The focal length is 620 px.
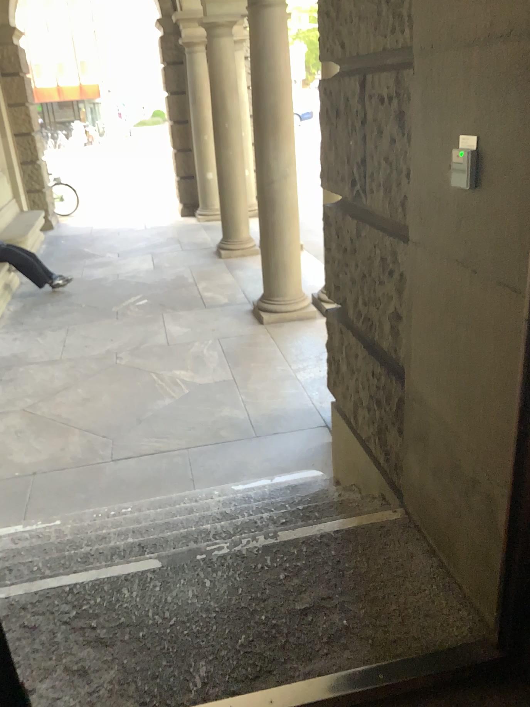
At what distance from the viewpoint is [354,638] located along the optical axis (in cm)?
169

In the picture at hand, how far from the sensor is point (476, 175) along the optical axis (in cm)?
140

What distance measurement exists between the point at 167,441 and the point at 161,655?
8.59 feet

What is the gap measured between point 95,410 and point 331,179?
3052 mm

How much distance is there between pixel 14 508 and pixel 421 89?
3.21 meters

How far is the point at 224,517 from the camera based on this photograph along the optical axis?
262cm

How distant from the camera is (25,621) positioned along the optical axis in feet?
6.09

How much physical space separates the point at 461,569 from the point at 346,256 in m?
1.25

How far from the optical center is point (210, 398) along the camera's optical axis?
15.9 feet

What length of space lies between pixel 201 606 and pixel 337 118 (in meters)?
1.74

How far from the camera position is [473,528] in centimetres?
169

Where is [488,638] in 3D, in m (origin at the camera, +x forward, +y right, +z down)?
(1.63, 0.58, 0.74)

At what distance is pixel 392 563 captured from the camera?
76.5 inches

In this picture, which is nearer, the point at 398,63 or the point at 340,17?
the point at 398,63

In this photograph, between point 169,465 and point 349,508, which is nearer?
point 349,508

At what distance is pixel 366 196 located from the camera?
227cm

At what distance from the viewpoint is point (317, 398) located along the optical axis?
15.3 feet

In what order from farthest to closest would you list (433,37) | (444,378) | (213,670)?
(444,378), (213,670), (433,37)

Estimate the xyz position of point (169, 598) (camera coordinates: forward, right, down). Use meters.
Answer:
(1.88, -0.29, 0.74)

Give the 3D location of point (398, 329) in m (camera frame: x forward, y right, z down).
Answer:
(2.13, 0.46, -0.08)

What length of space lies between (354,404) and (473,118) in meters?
1.56

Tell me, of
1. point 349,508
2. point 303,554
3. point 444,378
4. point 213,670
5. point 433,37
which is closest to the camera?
point 433,37

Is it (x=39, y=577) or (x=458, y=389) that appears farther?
(x=39, y=577)
